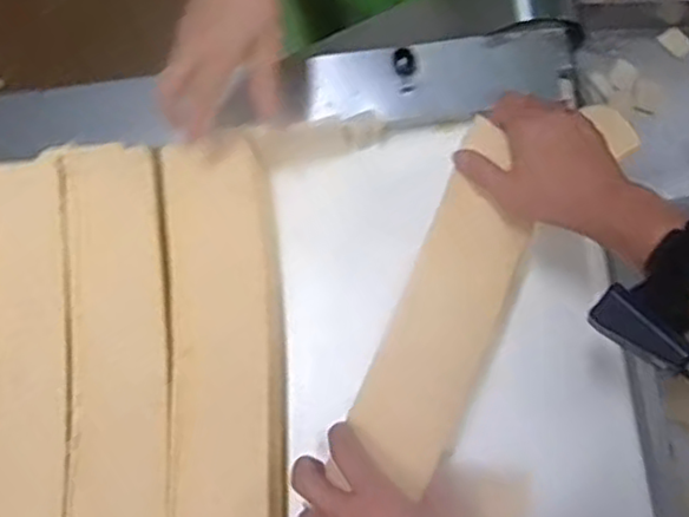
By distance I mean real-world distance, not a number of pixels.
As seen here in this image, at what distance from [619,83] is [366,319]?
1282mm

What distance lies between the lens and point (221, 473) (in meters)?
0.594

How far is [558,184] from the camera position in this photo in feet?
1.812

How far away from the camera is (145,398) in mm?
616

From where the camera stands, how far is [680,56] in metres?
1.691

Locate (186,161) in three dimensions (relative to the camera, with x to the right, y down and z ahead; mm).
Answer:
(-132, -82, 662)

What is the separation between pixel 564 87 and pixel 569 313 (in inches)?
8.55

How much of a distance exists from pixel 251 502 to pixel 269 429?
54mm

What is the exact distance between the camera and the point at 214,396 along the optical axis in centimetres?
60.9

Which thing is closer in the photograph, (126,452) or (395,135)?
(126,452)

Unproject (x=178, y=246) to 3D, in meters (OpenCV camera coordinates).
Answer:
(-0.134, -0.010, 0.639)

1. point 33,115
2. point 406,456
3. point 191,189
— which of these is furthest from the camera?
point 33,115

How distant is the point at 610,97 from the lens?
1.728 meters

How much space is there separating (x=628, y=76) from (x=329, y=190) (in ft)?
4.146

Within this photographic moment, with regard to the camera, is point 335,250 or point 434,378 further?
point 335,250

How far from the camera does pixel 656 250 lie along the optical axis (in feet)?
1.662

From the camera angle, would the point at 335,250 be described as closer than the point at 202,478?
No

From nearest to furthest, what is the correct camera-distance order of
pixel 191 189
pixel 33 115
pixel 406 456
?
pixel 406 456, pixel 191 189, pixel 33 115

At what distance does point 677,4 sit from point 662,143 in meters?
0.299

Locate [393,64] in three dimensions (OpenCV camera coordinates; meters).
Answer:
(0.045, -0.178, 0.708)

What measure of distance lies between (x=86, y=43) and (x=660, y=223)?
1808mm

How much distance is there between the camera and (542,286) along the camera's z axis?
65.1 centimetres

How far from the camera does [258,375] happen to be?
609 millimetres
